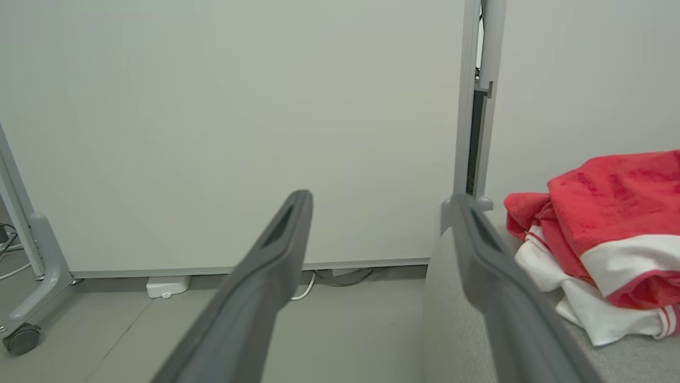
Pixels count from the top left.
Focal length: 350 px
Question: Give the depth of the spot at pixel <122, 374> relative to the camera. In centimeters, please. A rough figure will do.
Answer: ~73 cm.

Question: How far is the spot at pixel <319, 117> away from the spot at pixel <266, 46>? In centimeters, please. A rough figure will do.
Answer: ~17 cm.

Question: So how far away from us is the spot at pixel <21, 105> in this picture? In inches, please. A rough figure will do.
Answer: ~30 in.

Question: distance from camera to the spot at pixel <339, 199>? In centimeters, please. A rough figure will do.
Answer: ~80 cm.

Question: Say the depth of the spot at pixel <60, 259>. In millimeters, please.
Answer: ~917 mm.

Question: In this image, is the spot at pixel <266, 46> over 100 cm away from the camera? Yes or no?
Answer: No.

